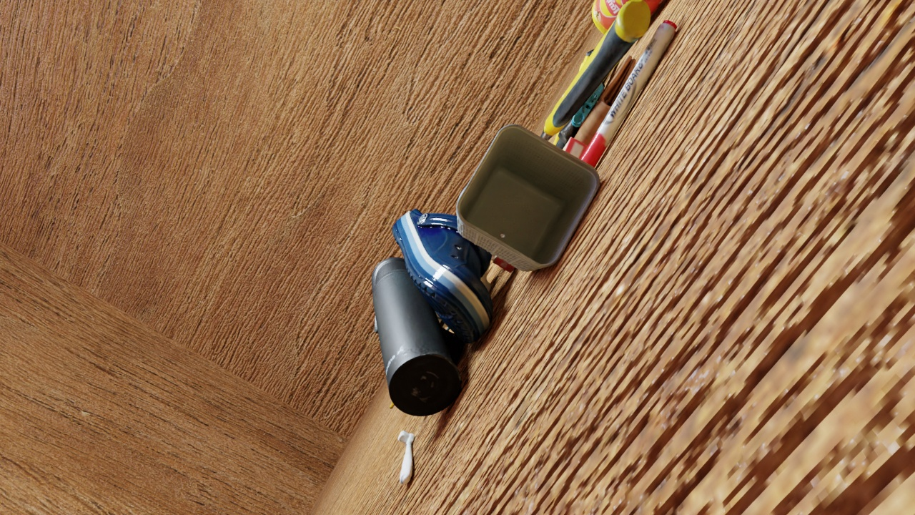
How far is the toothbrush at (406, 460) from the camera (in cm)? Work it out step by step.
Edges: (406, 431), (403, 484)
True size across the view ≈ 5.5 cm
Size in pixels = √((406 - 403)² + (484 - 431)²) = 53 px
Focal length ≈ 660 px
Distance from the camera = focal length · true size / size in pixels = 660 · 5.5 / 53 = 68.5 cm
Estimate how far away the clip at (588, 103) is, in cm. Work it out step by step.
Edges: (604, 84), (572, 126)
True size across the view ≈ 6.1 cm
Size in pixels = √((604 - 572)² + (126 - 84)²) = 53 px
Distance from the camera = focal length · true size / size in pixels = 660 · 6.1 / 53 = 76.0 cm
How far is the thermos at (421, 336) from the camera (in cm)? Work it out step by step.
Edges: (397, 257), (431, 415)
True size across the view ≈ 17.6 cm
Size in pixels = √((431 - 397)² + (415 - 257)²) = 162 px
Distance from the camera = focal length · true size / size in pixels = 660 · 17.6 / 162 = 71.7 cm
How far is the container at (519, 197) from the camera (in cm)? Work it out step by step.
Edges: (556, 146), (493, 255)
True size across the view ≈ 10.7 cm
Size in pixels = √((556 - 493)² + (255 - 146)²) = 126 px
Distance from the camera = focal length · true size / size in pixels = 660 · 10.7 / 126 = 56.0 cm
